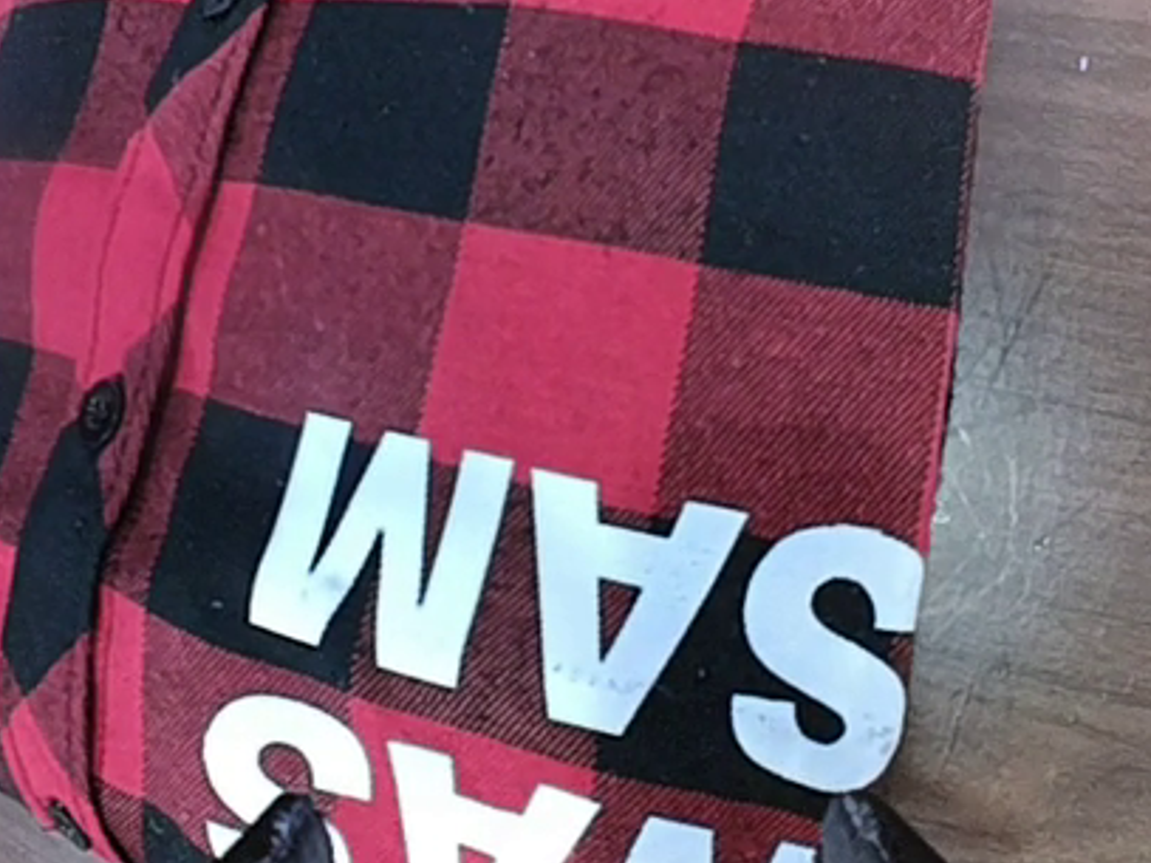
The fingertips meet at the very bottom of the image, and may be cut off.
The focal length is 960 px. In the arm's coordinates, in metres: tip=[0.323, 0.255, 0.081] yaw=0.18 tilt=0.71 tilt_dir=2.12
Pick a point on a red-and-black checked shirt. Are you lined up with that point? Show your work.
Red-and-black checked shirt: at (411, 207)
Going straight down, the gripper lands at: (648, 784)
Error right in the picture ≈ -0.036 m
Error up in the picture ≈ 0.089 m
Picture right, in the arm's axes = (cos(yaw), sin(yaw)) = (cos(0.18), sin(0.18)) = (0.984, 0.179)
Picture up, in the arm's axes = (-sin(yaw), cos(yaw)) = (-0.179, 0.984)
Move = error right × picture right + error up × picture up = -0.036 × (0.984, 0.179) + 0.089 × (-0.179, 0.984) = (-0.051, 0.081) m
New position = tip + move = (0.323, 0.255) + (-0.051, 0.081) = (0.272, 0.336) m
Distance to move = √((-0.051)² + 0.081²) = 0.096 m
Lined up (within 0.02 m)? 0.096 ≥ 0.02, so no
